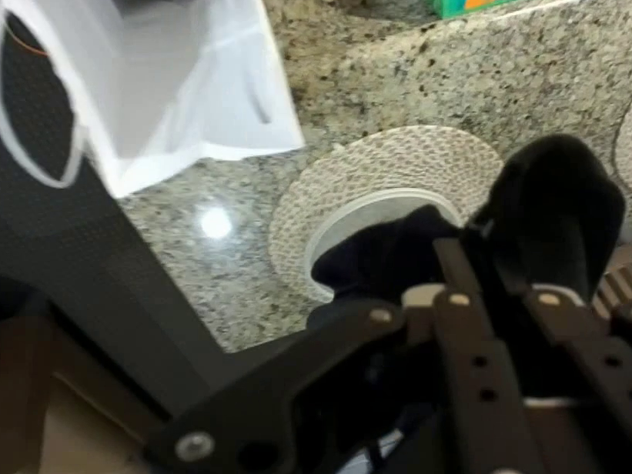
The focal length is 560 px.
**Question:** How big is the depth gap between the surface at column 44, row 196 and the surface at column 235, row 123? Use a full sentence.
**Answer:** Depth-wise, the surface at column 44, row 196 exceeds the surface at column 235, row 123 by 1.393 meters.

**Question:** Need the closer of the surface at column 131, row 317 and the surface at column 391, row 465 to the camera. Use a full sentence.
**Answer:** In the depth comparison of the surface at column 131, row 317 and the surface at column 391, row 465, the closer one is the surface at column 391, row 465.

**Question:** Does the surface at column 6, row 398 appear closer to the camera than the surface at column 169, row 28 in this picture?
**Answer:** no

**Question:** Where along the depth axis is the surface at column 459, row 34, counting from the camera? Use a full sentence.
**Answer:** The camera sees the surface at column 459, row 34 at a depth of 0.637 meters.

**Question:** I need the actual distance from the surface at column 459, row 34 to the surface at column 131, row 317, not the on-screen one. Use a full sentence.
**Answer:** The surface at column 131, row 317 lies at a distance from the surface at column 459, row 34 of about 1.968 meters.

**Question:** Judging from the image, how far is the surface at column 169, row 28 from the surface at column 6, row 398? Use a full sentence.
**Answer:** The direct distance between the surface at column 169, row 28 and the surface at column 6, row 398 works out to 1.721 meters.

